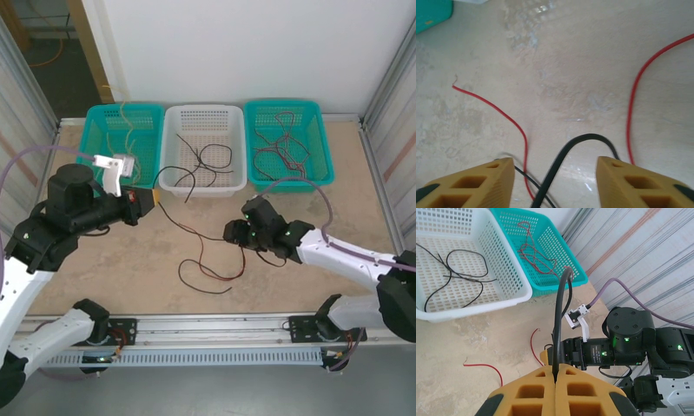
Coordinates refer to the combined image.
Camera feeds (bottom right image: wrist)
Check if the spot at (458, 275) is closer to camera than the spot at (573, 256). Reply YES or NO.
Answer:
YES.
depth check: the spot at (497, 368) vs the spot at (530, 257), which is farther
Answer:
The spot at (530, 257).
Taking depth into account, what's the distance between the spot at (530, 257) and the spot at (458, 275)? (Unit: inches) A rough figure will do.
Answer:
Approx. 12 inches.
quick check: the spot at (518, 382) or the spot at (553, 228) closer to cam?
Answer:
The spot at (518, 382).
